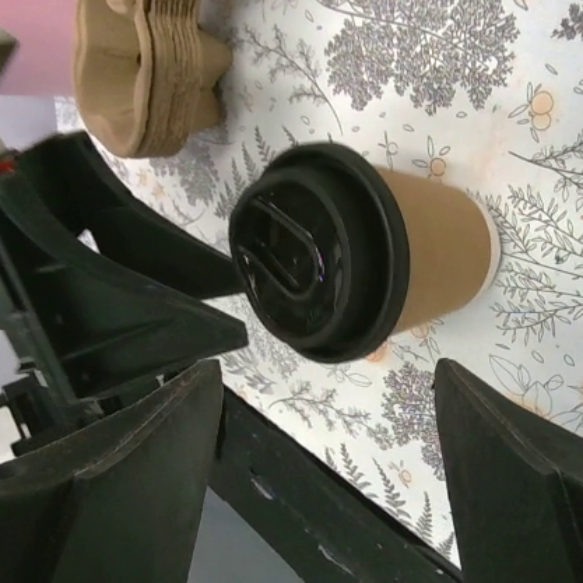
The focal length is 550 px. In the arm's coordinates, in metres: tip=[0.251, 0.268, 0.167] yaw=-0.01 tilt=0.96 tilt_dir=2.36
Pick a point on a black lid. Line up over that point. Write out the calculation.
Black lid: pixel (318, 229)
Where the gripper would land: (567, 283)
Offset right in the picture: about -0.050 m
Offset up in the picture: about 0.030 m
Picture right, in the arm's axes = (cos(yaw), sin(yaw)) = (cos(-0.01), sin(-0.01)) = (1.000, -0.010)
Picture up, in the arm's axes = (-sin(yaw), cos(yaw)) = (0.010, 1.000)
Move = offset right * picture right + offset up * picture up = -0.050 * (1.000, -0.010) + 0.030 * (0.010, 1.000) = (-0.050, 0.030) m
Target = tip + move = (0.251, 0.268) + (-0.050, 0.030) = (0.201, 0.298) m
Distance to move = sqrt((-0.050)^2 + 0.030^2) = 0.058 m
Lined up already (within 0.02 m)? 0.058 >= 0.02, so no
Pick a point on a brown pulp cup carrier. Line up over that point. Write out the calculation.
Brown pulp cup carrier: pixel (150, 69)
Where the gripper would land: (567, 283)
Offset right in the picture: about -0.226 m
Offset up in the picture: about 0.107 m
Picture right, in the arm's axes = (cos(yaw), sin(yaw)) = (cos(-0.01), sin(-0.01)) = (1.000, -0.010)
Picture up, in the arm's axes = (-sin(yaw), cos(yaw)) = (0.010, 1.000)
Move = offset right * picture right + offset up * picture up = -0.226 * (1.000, -0.010) + 0.107 * (0.010, 1.000) = (-0.225, 0.109) m
Target = tip + move = (0.251, 0.268) + (-0.225, 0.109) = (0.026, 0.377) m
Distance to move = sqrt((-0.225)^2 + 0.109^2) = 0.250 m
Lined up already (within 0.02 m)? 0.250 >= 0.02, so no
